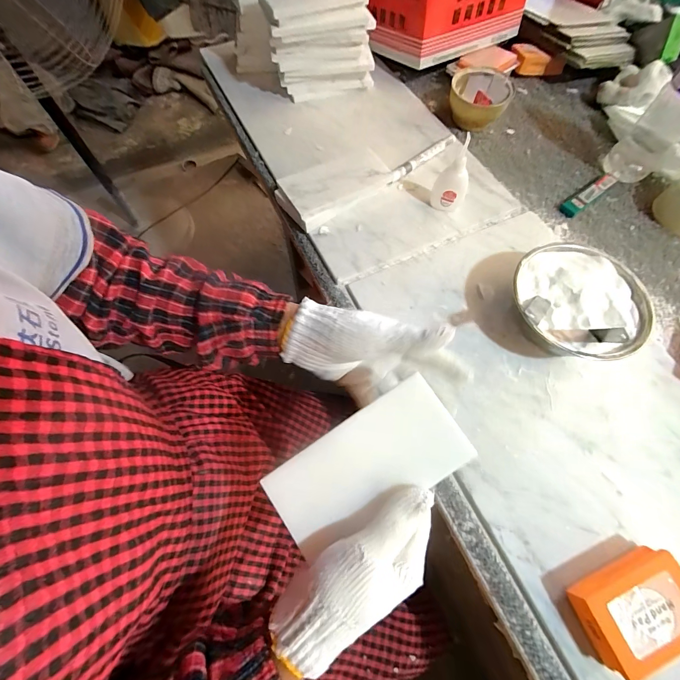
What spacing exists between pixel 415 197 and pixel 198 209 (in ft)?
4.946

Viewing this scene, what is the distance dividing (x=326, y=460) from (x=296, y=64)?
607 millimetres

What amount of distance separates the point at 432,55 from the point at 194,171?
1693mm

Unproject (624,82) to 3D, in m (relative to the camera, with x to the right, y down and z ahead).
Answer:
(0.480, -0.433, 0.562)

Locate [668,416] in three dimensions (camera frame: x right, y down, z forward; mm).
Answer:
(363, 85, 368)

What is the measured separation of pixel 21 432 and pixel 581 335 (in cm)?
46.4

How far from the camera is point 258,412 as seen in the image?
454mm

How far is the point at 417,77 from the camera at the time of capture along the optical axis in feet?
1.994

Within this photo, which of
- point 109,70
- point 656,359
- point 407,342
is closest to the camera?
point 407,342

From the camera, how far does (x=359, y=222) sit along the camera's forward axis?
472 mm

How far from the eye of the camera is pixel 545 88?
0.631 metres

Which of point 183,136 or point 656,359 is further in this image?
point 183,136

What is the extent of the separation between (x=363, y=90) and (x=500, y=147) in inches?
10.16

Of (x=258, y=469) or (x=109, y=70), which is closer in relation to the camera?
(x=258, y=469)

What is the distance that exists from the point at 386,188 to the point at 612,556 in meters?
0.496

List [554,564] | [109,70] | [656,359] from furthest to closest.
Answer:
[109,70] > [656,359] > [554,564]

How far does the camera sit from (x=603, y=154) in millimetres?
550

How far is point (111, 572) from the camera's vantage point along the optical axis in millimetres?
183

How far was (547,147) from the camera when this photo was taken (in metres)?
0.559

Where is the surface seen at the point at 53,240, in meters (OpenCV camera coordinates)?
(-0.186, -0.065, 0.216)

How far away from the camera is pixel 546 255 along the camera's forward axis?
397 millimetres

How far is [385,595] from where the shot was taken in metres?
0.222

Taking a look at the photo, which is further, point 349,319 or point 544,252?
point 544,252
